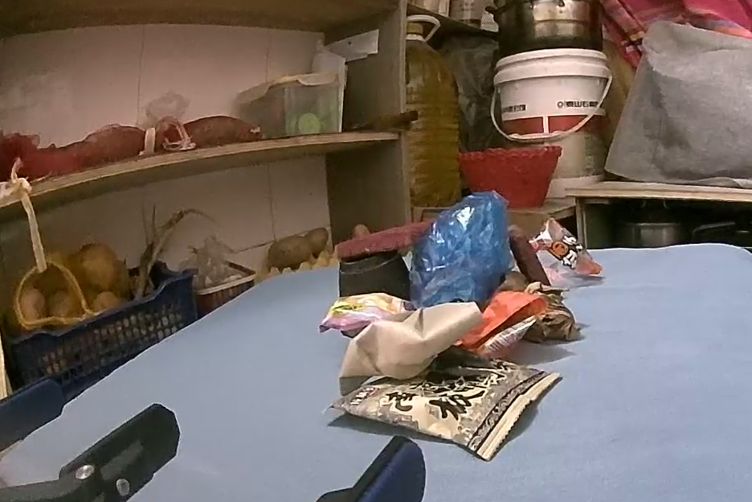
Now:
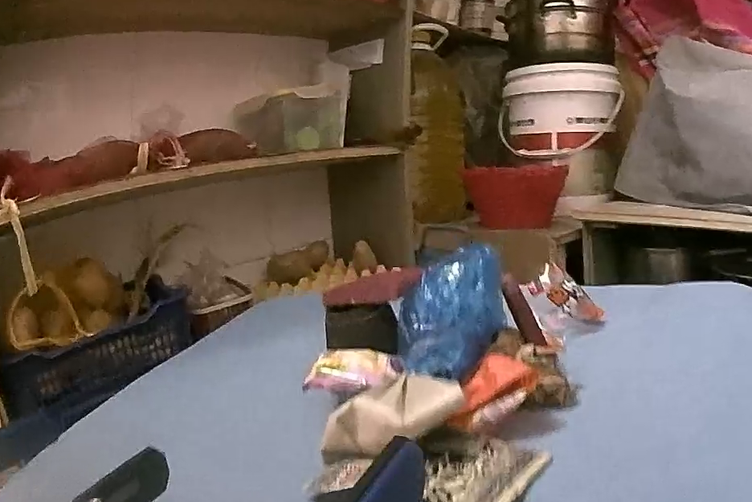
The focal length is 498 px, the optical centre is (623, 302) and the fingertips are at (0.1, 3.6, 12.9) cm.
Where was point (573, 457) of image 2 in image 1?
[581, 376]
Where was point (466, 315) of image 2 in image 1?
[476, 256]
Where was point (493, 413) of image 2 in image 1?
[505, 338]
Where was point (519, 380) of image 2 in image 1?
[529, 307]
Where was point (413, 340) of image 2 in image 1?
[425, 282]
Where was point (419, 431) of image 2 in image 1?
[437, 346]
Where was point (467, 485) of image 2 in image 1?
[483, 392]
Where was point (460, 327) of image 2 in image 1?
[471, 268]
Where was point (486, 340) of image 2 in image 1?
[494, 282]
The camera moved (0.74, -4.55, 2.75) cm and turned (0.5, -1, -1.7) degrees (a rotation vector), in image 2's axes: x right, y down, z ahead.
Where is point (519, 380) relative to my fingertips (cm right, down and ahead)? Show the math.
Same point in image 1: (529, 307)
Lens distortion: small
With the camera's turn undone = (529, 307) rotated by (-0.5, 1, 1.7) degrees = (538, 309)
Shift in y = 309 - 380 = -71 px
Pixels from centre = 309 - 302 = 7 px
Depth = (focal length * move down - pixels from centre * move ahead) / shift = (498 * (-4.55) - 7 * 2.75) / (-71) = (-2265.9 - 19.25) / (-71) = -2285.15 / (-71) = 32.2 cm
Right of the camera: about -6.9 cm
Down from the camera: about 5.2 cm
From the fingertips = (right, down, depth) - fingertips = (-6.9, 5.2, 32.2) - (0.1, 3.6, 12.9) = (-7.0, 1.6, 19.3) cm
Would the fingertips close on that exact spot? no
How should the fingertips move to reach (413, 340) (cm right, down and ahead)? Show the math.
Same point in image 1: (425, 282)
Lens distortion: too large to triangulate
Depth by eye: about 34.7 cm
Right of the camera: about -15.6 cm
Down from the camera: about 2.8 cm
From the fingertips = (right, down, depth) - fingertips = (-15.6, 2.8, 34.7) - (0.1, 3.6, 12.9) = (-15.7, -0.8, 21.8) cm
Would the fingertips close on that exact spot? no
